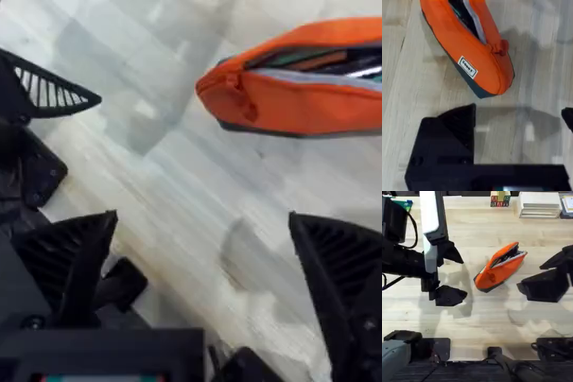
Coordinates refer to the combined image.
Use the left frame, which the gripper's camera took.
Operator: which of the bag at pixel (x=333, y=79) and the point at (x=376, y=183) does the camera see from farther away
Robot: The point at (x=376, y=183).
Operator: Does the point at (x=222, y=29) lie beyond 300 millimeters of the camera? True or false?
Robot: True.
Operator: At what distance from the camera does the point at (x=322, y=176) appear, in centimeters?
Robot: 39.8 centimeters.
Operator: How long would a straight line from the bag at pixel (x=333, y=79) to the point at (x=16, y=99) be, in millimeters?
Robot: 248 millimeters.
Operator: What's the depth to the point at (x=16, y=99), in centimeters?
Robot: 28.6 centimeters.
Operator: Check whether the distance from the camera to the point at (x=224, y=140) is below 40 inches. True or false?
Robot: True.
